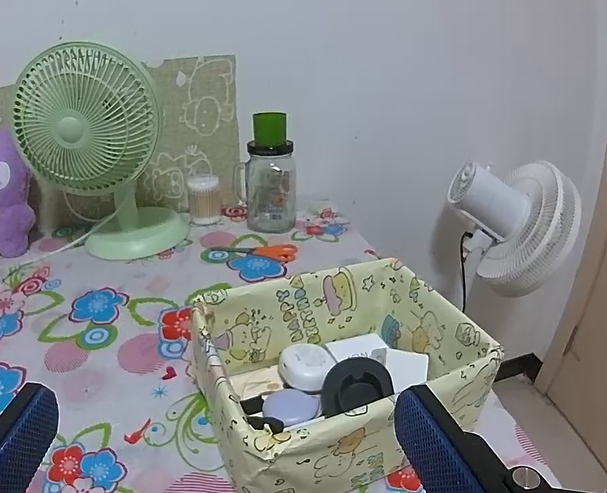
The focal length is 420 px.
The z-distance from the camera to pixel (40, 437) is 0.083 meters.
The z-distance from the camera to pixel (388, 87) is 0.770 meters.
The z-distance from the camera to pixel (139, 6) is 0.579 meters.
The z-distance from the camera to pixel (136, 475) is 0.265 meters.
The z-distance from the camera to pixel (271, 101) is 0.720 meters.
